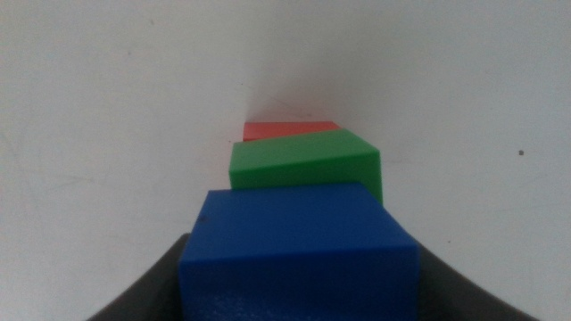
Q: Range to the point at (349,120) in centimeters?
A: About 23.0 cm.
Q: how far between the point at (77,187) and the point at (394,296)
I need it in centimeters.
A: About 17.6 cm.
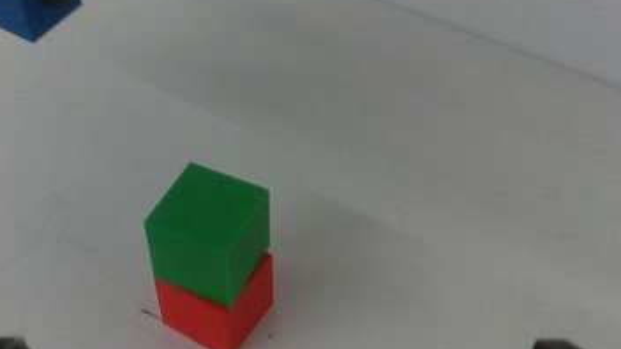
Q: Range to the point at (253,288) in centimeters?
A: About 46.2 cm.
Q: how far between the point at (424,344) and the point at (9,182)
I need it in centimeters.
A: About 30.9 cm.
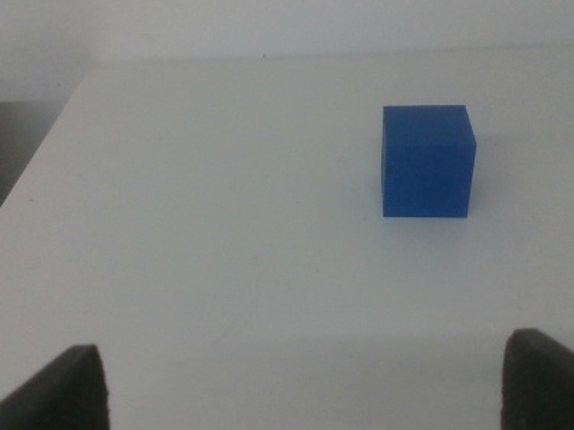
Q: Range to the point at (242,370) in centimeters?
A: About 28.8 cm.
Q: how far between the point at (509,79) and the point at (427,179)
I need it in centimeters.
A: About 22.6 cm.
